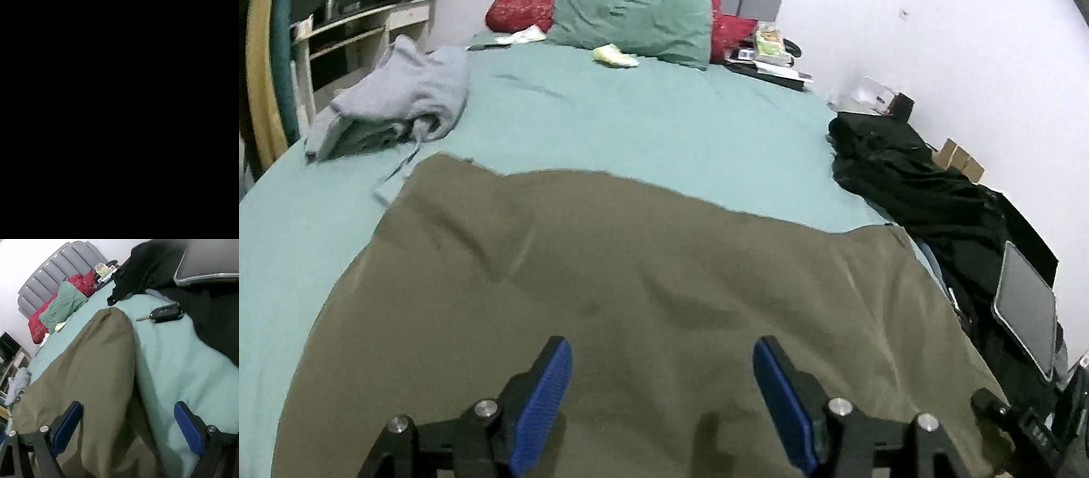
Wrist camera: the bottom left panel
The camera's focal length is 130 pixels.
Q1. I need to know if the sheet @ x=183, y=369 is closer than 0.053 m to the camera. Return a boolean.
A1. false

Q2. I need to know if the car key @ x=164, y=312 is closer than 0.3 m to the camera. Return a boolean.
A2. true

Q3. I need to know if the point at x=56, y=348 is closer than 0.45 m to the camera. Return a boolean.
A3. false

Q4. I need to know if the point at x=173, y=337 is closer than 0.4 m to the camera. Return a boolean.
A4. true

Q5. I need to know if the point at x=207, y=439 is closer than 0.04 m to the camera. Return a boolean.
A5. false

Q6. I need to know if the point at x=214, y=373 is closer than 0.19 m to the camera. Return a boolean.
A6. true

